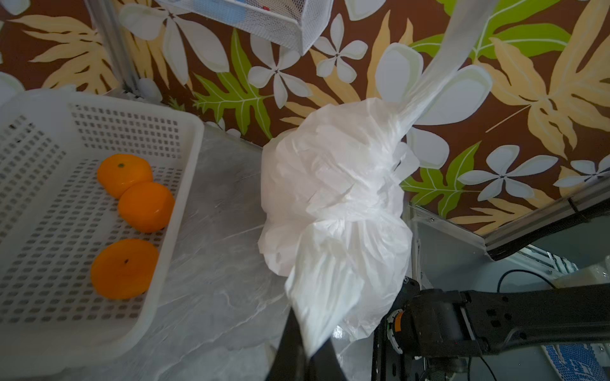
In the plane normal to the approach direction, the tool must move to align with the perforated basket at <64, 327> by 0.30 metres to the left and 0.18 metres down.
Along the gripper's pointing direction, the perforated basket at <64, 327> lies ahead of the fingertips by 0.11 metres.
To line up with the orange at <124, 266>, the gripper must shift left.
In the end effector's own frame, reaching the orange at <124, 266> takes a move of 0.23 metres to the left, 0.12 metres down and 0.14 metres forward.
